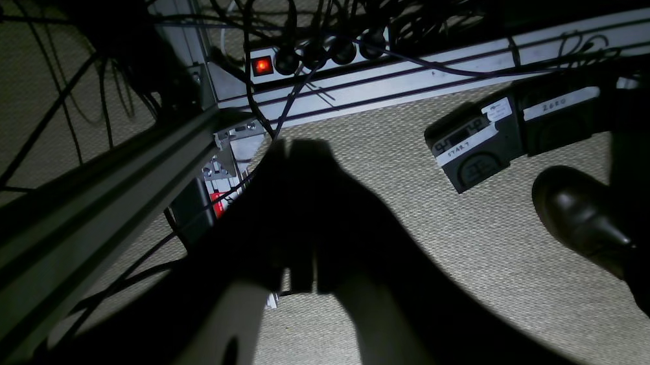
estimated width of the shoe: 12.9 cm
